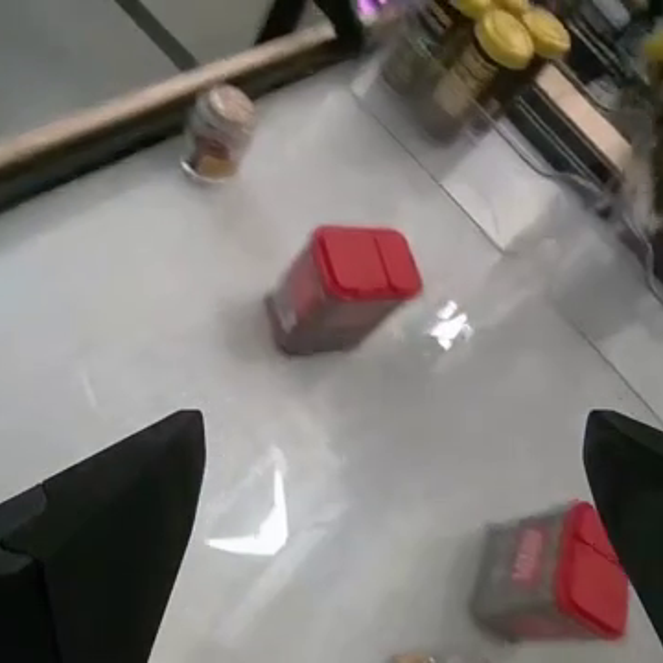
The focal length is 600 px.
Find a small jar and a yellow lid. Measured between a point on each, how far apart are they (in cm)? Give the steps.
Small jar: at (221, 120), depth ≈ 37.6 cm
Yellow lid: at (500, 34), depth ≈ 47.9 cm
Offset across the image ≈ 23.0 cm
Depth offset = 47.9 − 37.6 = 10.3 cm
Distance = √(offset across the image² + depth offset²) = √(23.0² + 10.3²) = 25.2 cm
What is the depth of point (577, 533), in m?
0.327
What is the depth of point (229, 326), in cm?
37.8
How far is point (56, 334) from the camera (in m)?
0.326
